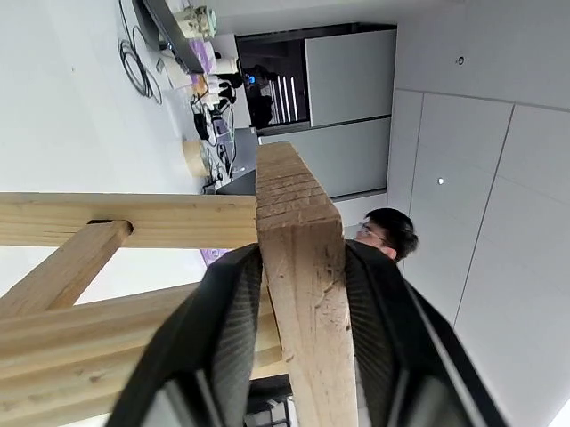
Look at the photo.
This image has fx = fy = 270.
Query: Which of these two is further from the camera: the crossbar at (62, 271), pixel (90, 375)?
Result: crossbar at (62, 271)
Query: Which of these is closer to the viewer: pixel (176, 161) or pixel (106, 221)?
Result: pixel (106, 221)
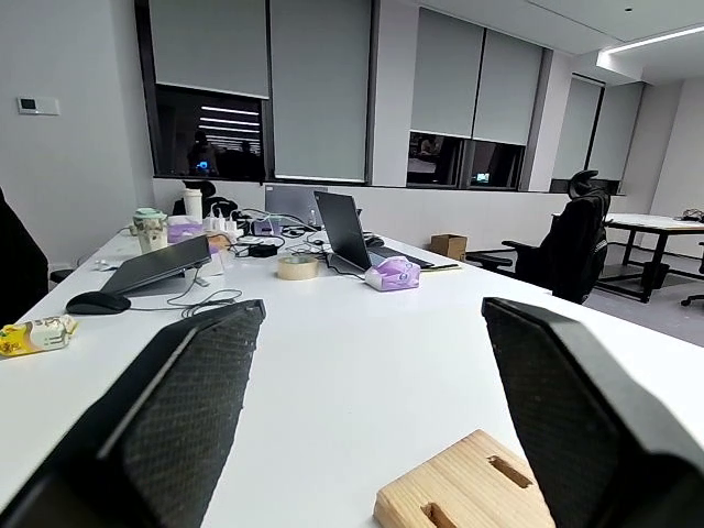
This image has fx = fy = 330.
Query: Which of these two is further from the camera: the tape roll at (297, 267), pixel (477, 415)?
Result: tape roll at (297, 267)
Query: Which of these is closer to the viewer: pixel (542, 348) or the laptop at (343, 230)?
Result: pixel (542, 348)
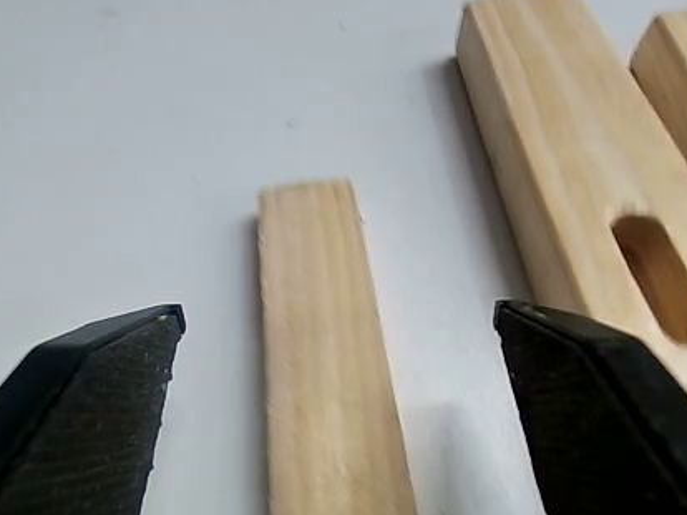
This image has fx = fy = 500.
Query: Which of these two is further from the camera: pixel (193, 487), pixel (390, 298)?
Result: pixel (390, 298)
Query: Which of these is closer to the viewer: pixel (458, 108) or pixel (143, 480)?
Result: pixel (143, 480)
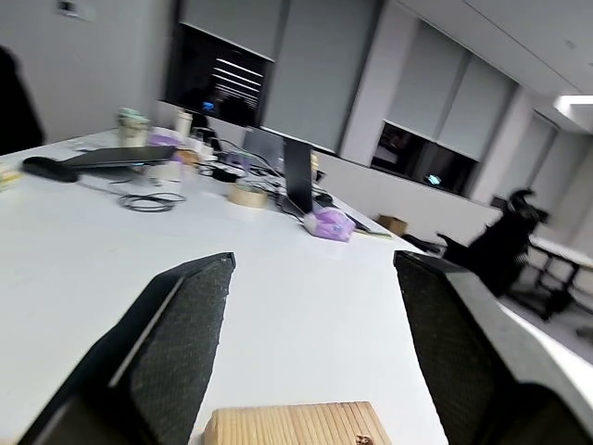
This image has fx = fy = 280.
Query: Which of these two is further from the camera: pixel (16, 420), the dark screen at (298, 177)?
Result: dark screen at (298, 177)
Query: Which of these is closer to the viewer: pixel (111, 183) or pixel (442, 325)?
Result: pixel (442, 325)
